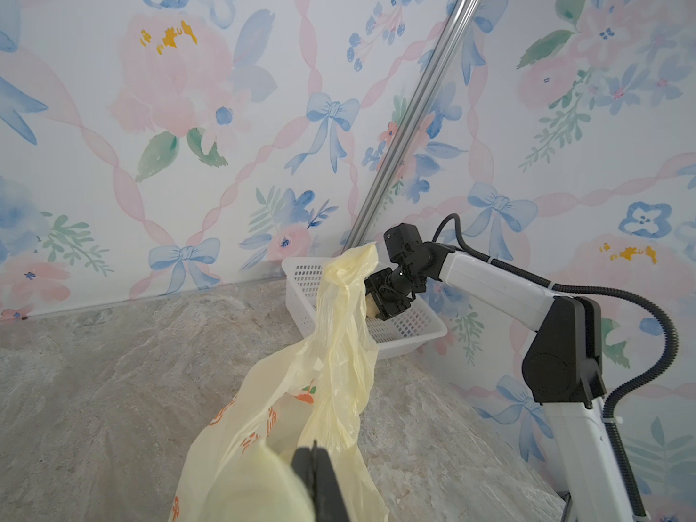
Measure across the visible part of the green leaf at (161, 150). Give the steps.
Physical size ≈ 8.1 cm
Edges: (144, 179), (172, 134)
Size in pixels = √((172 − 144)² + (179 − 134)²) = 53 px
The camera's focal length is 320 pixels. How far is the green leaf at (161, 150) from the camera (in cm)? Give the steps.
Distance = focal length × physical size ÷ size in pixels = 320 × 8.1 ÷ 53 = 48.9 cm
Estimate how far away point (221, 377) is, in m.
0.538
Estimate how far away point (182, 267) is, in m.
0.655
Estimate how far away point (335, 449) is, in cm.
13.5
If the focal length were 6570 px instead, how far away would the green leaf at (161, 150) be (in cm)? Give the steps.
Distance = focal length × physical size ÷ size in pixels = 6570 × 8.1 ÷ 53 = 1004.1 cm
